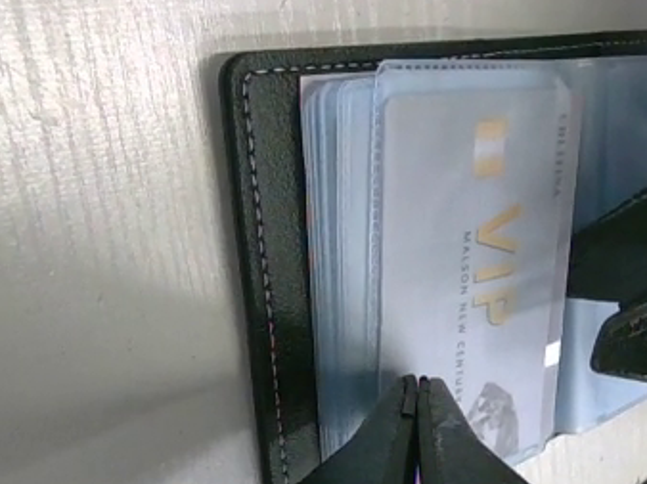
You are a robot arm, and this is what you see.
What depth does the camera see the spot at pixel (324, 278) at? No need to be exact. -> About 5 in
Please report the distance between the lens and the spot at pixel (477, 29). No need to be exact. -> About 6 in
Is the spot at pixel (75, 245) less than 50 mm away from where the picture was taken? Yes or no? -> No
